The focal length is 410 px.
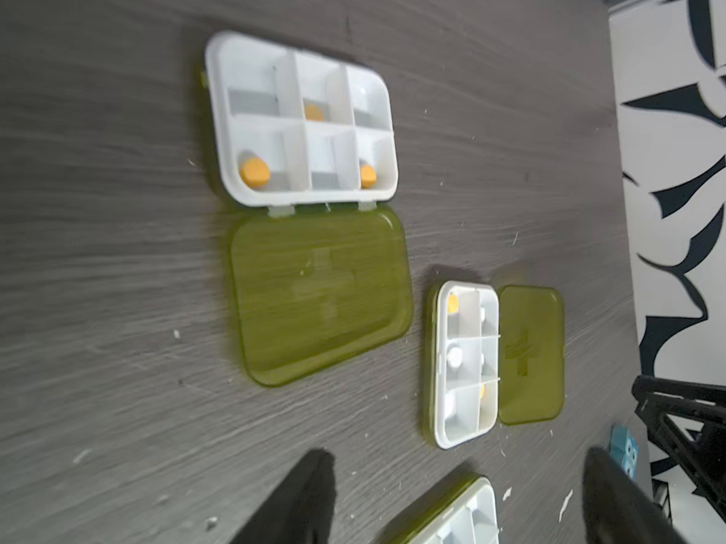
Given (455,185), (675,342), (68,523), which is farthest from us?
(675,342)

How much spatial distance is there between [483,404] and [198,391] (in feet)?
0.620

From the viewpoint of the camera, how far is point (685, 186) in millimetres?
532

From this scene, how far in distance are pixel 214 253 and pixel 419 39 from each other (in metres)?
0.194

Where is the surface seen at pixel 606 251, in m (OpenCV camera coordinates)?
(0.331, -0.026, 0.506)

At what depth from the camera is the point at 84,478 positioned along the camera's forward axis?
0.524 feet

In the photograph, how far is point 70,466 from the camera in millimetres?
158

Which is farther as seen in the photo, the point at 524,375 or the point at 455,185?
the point at 524,375

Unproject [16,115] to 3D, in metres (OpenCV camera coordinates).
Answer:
(-0.105, -0.047, 0.150)

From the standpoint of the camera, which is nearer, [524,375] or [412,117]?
[412,117]

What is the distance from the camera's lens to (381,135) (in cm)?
22.3

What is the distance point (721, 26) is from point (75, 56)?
0.721m

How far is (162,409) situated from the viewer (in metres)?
0.174

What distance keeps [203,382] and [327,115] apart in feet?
0.411

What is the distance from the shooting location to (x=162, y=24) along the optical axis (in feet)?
0.577

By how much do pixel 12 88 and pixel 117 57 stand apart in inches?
1.27

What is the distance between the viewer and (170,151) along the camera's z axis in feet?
0.580

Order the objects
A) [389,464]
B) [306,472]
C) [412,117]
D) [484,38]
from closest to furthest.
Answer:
[306,472] < [389,464] < [412,117] < [484,38]

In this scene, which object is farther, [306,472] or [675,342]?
[675,342]

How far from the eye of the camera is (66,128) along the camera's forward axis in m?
0.158

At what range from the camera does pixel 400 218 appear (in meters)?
0.256

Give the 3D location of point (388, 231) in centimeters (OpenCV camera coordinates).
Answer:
(1.7, -2.3, 24.4)

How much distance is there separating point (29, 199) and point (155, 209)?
0.111 feet
